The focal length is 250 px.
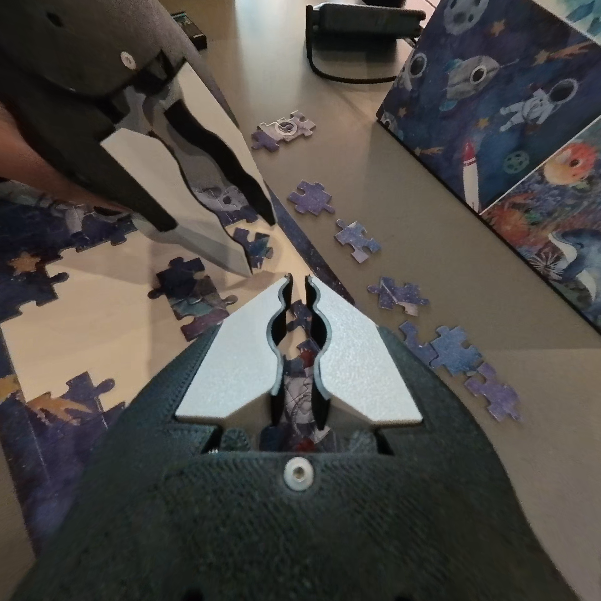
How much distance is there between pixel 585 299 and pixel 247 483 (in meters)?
0.293

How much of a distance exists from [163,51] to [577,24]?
25.5 cm

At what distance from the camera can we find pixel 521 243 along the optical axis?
0.223 metres

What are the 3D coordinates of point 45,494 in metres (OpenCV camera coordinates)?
(-0.129, 0.098, 0.128)

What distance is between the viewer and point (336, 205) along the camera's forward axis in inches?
8.76

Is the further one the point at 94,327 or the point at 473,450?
the point at 94,327

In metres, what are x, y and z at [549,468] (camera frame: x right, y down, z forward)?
(0.164, 0.110, 0.166)

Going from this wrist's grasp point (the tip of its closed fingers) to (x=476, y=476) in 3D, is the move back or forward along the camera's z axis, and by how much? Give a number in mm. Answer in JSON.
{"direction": "back", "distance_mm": 99}

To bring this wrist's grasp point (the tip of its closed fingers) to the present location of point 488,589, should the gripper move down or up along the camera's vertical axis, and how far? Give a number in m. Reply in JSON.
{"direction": "down", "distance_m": 0.057}

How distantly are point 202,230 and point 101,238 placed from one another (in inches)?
3.96

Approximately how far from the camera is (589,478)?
0.167 metres

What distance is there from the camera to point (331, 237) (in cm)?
21.0

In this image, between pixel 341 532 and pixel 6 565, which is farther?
pixel 6 565

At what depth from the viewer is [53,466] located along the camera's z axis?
0.132 meters

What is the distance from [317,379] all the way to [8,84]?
134 millimetres

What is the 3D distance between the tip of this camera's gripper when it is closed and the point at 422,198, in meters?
0.167

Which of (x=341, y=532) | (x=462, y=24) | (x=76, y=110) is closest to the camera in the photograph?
(x=341, y=532)

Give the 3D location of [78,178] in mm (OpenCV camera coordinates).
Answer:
(-86, -47, 97)

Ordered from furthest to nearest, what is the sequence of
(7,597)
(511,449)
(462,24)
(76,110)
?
(462,24) > (511,449) > (7,597) > (76,110)

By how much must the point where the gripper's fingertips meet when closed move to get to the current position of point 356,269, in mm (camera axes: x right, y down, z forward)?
(45, -10, 49)

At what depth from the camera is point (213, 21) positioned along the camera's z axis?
29.5cm

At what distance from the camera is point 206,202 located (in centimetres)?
20.5

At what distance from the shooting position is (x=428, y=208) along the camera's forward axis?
0.236 meters

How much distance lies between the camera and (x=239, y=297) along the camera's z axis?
0.180m

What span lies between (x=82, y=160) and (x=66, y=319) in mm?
112

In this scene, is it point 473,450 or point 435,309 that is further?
point 435,309

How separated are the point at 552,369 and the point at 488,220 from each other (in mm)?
134
